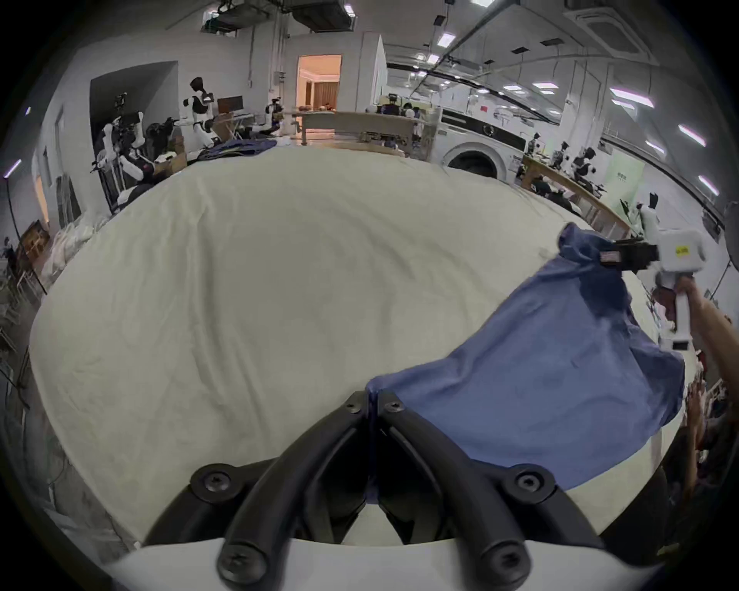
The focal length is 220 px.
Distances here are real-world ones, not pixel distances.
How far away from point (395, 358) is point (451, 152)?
4.463 feet

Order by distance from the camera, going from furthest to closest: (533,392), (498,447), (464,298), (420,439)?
(464,298), (533,392), (498,447), (420,439)

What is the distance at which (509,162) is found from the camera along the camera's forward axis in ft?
3.384

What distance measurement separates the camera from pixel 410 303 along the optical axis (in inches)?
8.44

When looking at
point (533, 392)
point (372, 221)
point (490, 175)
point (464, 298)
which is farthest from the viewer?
point (490, 175)

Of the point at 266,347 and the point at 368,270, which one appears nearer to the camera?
the point at 266,347

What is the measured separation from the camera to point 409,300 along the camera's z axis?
21.7cm

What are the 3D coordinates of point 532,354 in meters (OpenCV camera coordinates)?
(0.160, 0.057, 0.172)

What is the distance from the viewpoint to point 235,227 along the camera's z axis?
0.896ft

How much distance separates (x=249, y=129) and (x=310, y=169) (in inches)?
140.61

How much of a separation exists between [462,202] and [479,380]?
431 millimetres

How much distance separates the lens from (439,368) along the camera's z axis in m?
0.159

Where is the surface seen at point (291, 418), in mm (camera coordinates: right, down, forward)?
(-54, 84, 130)

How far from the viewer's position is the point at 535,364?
0.164 m

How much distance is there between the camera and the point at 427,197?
17.13 inches

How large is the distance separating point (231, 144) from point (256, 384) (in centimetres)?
98.0

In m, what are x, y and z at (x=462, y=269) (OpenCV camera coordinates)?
(0.119, -0.034, 0.265)

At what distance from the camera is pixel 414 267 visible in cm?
25.4

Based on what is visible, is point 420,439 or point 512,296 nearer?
point 420,439

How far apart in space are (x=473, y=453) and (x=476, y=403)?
3.9cm

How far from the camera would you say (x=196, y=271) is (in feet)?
0.673

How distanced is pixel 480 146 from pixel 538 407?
4.625ft

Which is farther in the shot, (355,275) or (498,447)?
(355,275)
